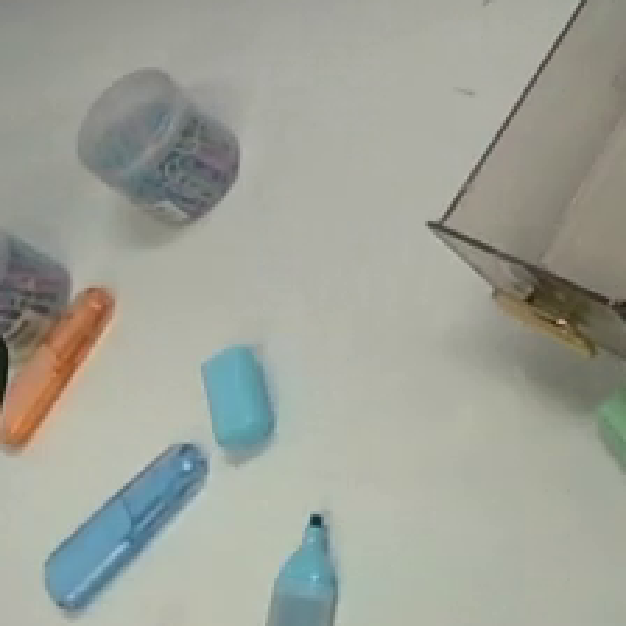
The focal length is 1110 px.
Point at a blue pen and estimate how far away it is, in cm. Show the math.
Location: (152, 498)
Opposite edges: (51, 596), (197, 450)
Span in the image = sqrt((197 - 51)**2 + (596 - 450)**2) = 206 px
Physical span ~ 8.5 cm
Depth = focal length * physical span / span in the image = 1110 * 8.5 / 206 = 45.8 cm
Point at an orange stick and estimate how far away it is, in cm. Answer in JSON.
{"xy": [40, 384], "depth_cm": 52.5}
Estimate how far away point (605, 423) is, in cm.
36.0
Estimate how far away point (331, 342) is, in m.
0.456
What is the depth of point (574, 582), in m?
0.353
